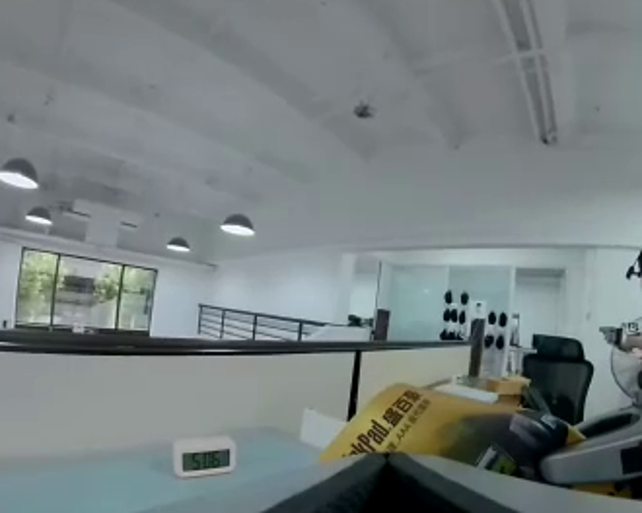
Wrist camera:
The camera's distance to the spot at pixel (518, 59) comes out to 1.96 m.
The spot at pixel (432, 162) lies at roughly 3.86 m from the camera.
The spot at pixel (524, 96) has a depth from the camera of 2.55 m.
